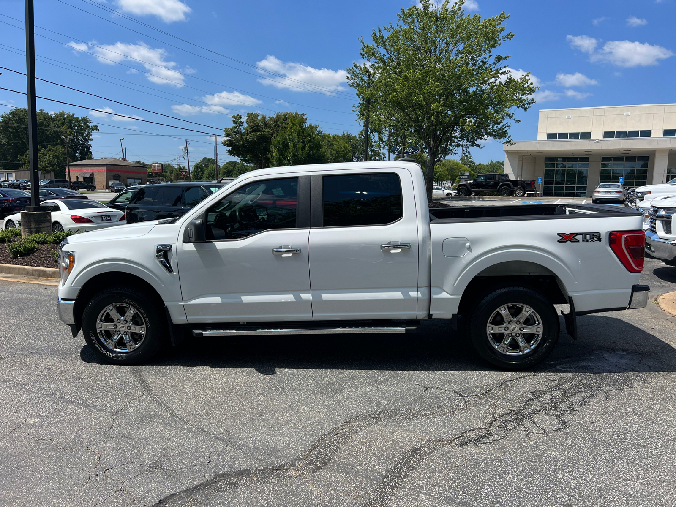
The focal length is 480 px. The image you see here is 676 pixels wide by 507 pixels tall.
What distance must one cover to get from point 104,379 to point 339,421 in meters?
2.42

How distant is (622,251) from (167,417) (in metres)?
4.19

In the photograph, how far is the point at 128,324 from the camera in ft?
15.7

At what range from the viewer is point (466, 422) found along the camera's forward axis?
3.63 meters

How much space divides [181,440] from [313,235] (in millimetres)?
2030

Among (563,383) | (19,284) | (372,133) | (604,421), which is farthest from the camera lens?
(372,133)

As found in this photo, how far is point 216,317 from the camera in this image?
466 centimetres

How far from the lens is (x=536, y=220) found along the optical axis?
4430 mm

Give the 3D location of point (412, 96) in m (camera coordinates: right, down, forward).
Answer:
(4.19, -8.80, 26.78)

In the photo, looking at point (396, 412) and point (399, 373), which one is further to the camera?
point (399, 373)

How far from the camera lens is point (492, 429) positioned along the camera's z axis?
3527mm

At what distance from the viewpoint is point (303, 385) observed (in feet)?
14.3

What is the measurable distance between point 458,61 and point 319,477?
27.4 metres

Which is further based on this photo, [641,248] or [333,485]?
[641,248]

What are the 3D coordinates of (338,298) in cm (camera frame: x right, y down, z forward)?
(1, 42, 451)

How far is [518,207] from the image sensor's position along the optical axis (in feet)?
19.5

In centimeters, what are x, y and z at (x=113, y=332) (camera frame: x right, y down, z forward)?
(-228, 80, 486)

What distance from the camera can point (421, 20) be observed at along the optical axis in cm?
2786

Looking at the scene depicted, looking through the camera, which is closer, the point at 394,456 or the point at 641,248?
the point at 394,456

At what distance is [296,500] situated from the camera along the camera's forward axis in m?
2.77

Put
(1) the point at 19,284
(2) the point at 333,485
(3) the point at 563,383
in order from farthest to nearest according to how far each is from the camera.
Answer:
(1) the point at 19,284 > (3) the point at 563,383 > (2) the point at 333,485

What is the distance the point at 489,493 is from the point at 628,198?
20.3m

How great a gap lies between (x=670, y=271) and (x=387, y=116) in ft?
77.1
